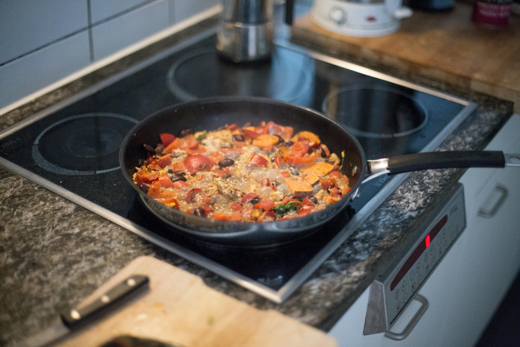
> The food in pan @ (242, 173) length in centimetres?
24.0 centimetres.
> Of the non-stick pan interior @ (241, 115) and the round burner ring @ (241, 78), name the bigger one.
The non-stick pan interior.
> Of the non-stick pan interior @ (241, 115) and the round burner ring @ (241, 78), which is a longer way from the camera?
The round burner ring.
> What's the range from the camera to the food in pan @ (242, 173) in centimetres?
83.1 centimetres.
